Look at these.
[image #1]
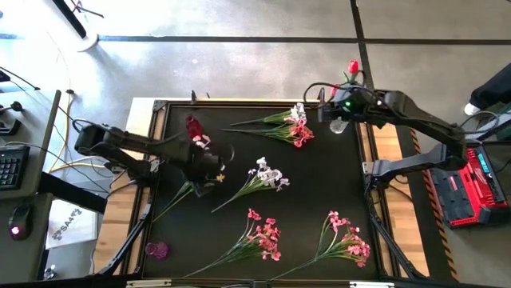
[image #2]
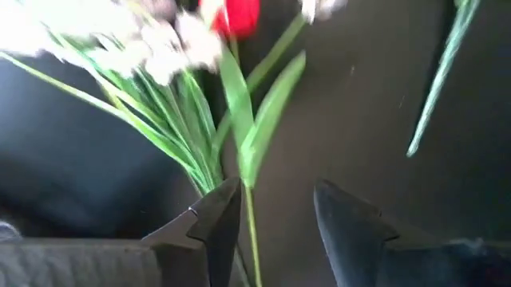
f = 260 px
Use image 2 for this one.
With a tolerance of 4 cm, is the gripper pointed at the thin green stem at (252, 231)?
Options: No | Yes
No
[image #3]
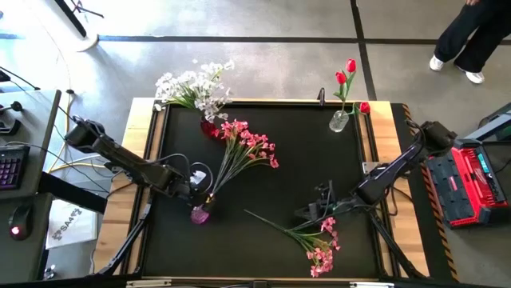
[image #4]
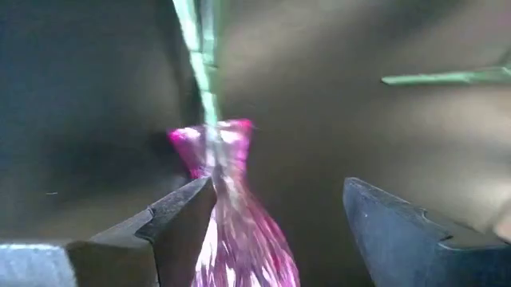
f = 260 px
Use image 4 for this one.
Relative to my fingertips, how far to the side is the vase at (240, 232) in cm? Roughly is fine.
2 cm to the left
